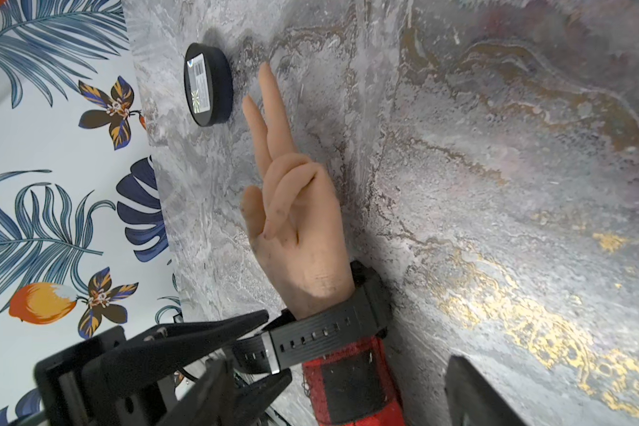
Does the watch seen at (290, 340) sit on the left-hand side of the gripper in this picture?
Yes.
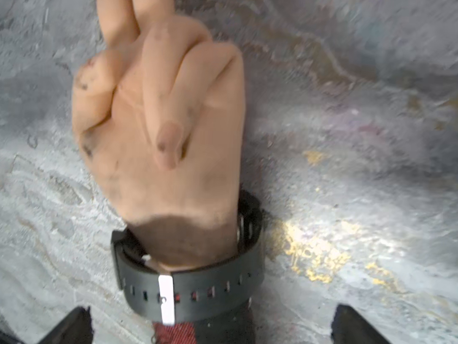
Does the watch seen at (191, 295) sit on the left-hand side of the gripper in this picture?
Yes.
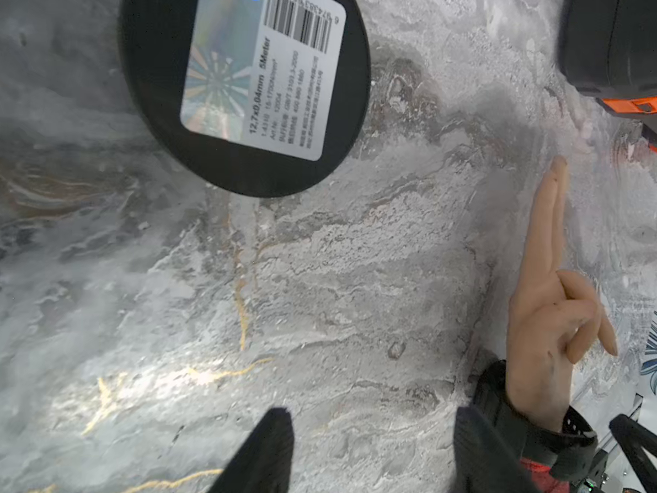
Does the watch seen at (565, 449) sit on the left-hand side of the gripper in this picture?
No.
